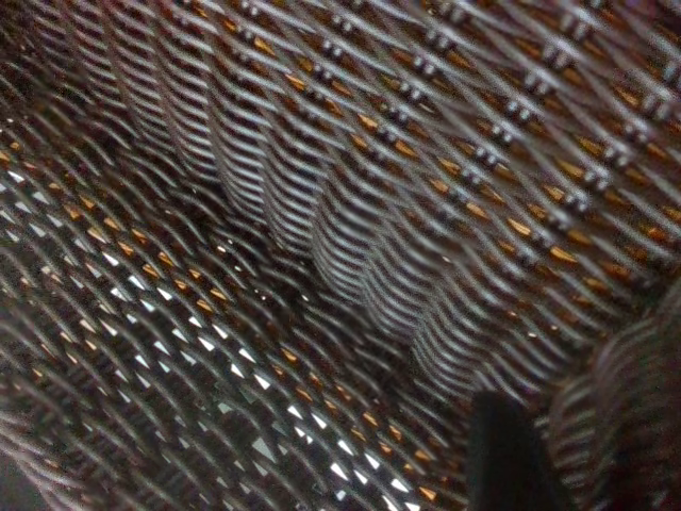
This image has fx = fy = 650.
What is the distance between the camera and the point at 404,487? Use a full sentence.
Answer: From the viewpoint of this photo, the point at 404,487 is 16.5 cm away.
